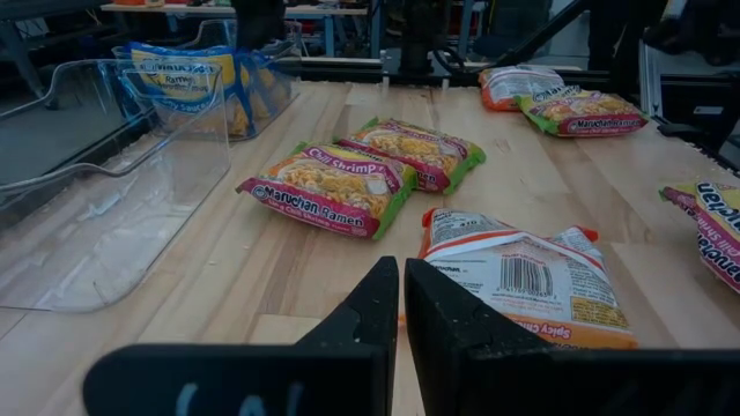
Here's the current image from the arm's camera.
Between the spot at x=132, y=56 and the spot at x=153, y=260, the lens is nearest to the spot at x=153, y=260.
The spot at x=401, y=156 and the spot at x=189, y=133 sit about 30.0 cm from each other.
The direct distance between the spot at x=309, y=93 and the spot at x=513, y=274 works out to 53.5 cm.
Measured from the camera, the spot at x=513, y=274 is 23.1 cm away.
The camera sees the spot at x=401, y=156 at a depth of 38.1 cm.
The spot at x=565, y=287 lies at roughly 22.4 cm from the camera.
As far as I can tell, the spot at x=309, y=93 is 66.1 cm from the camera.
Looking through the camera, the spot at x=189, y=133 is about 49.4 cm away.
